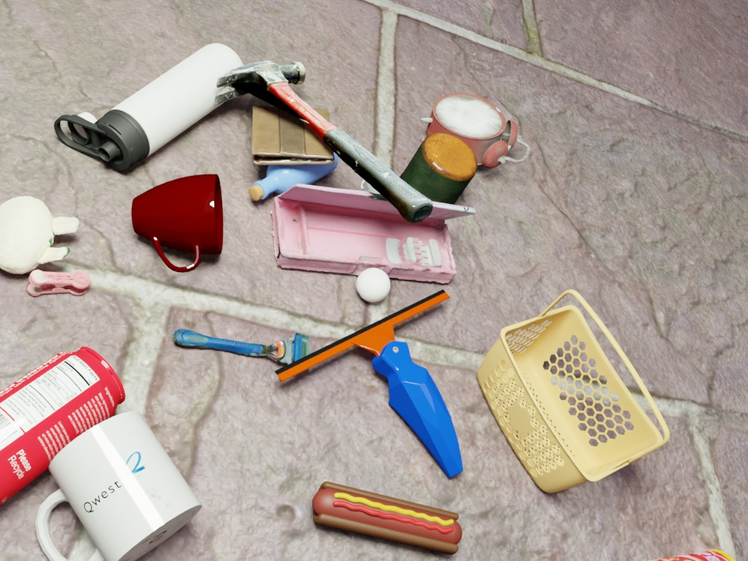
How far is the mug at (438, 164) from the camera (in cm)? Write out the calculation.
Edges: (461, 140), (424, 195)
Actual span across the line of sight ≈ 9.1 cm
Apparent span = sqrt((461 - 424)^2 + (195 - 140)^2) = 66 px
Focal length ≈ 710 px
Distance = focal length * actual span / apparent span = 710 * 9.1 / 66 = 97.9 cm
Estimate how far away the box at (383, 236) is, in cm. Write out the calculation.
Edges: (273, 224), (450, 242)
Actual span across the line of sight ≈ 21.3 cm
Apparent span = sqrt((450 - 273)^2 + (242 - 224)^2) = 178 px
Distance = focal length * actual span / apparent span = 710 * 21.3 / 178 = 85.0 cm
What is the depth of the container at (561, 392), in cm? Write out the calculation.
Edges: (520, 321), (611, 474)
Actual span across the line of sight ≈ 19.4 cm
Apparent span = sqrt((611 - 520)^2 + (474 - 321)^2) = 178 px
Distance = focal length * actual span / apparent span = 710 * 19.4 / 178 = 77.4 cm
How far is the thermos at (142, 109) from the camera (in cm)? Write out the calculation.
Edges: (68, 146), (242, 61)
Actual span across the line of sight ≈ 23.2 cm
Apparent span = sqrt((242 - 68)^2 + (146 - 61)^2) = 194 px
Distance = focal length * actual span / apparent span = 710 * 23.2 / 194 = 84.9 cm
